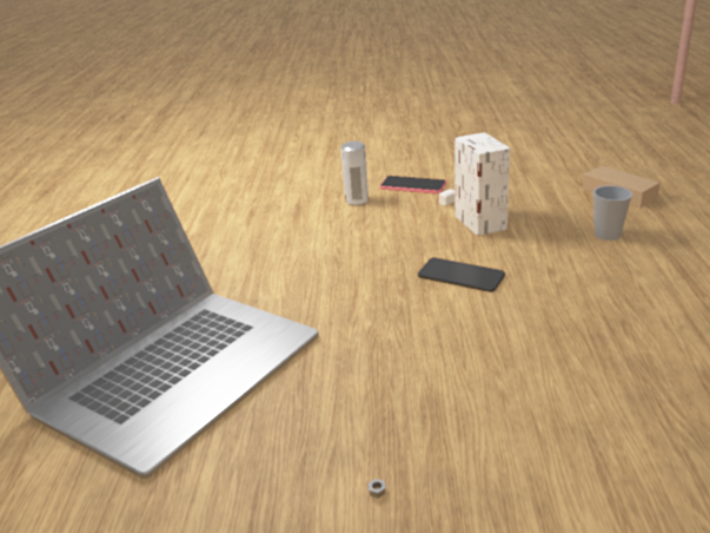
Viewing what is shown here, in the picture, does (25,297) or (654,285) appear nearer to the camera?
(25,297)

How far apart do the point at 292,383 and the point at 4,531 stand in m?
0.392

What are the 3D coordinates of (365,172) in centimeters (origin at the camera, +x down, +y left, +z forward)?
(-20.5, -2.5, 154.3)

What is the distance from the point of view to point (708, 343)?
1.042 meters

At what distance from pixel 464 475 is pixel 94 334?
0.597 metres

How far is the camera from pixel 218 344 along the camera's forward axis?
111.9 cm

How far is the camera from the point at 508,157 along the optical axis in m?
1.345

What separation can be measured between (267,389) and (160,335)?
0.232 metres

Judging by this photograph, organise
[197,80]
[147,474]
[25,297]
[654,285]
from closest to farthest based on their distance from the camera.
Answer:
[147,474] → [25,297] → [654,285] → [197,80]

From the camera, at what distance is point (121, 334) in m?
1.126

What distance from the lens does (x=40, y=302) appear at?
1041 millimetres

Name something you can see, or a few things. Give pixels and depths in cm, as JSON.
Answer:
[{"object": "can", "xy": [355, 172], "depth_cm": 152.9}, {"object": "phone", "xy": [413, 184], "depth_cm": 163.5}, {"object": "box", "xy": [482, 183], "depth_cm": 135.2}]

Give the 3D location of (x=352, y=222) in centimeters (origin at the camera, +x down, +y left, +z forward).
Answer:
(-9.4, 0.4, 150.0)

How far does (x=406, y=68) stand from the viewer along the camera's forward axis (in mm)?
2603

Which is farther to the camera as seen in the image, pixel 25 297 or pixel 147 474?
pixel 25 297

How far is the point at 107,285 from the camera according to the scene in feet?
3.664

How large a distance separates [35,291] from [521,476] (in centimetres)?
71.6

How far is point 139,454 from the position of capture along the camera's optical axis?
92.2 cm
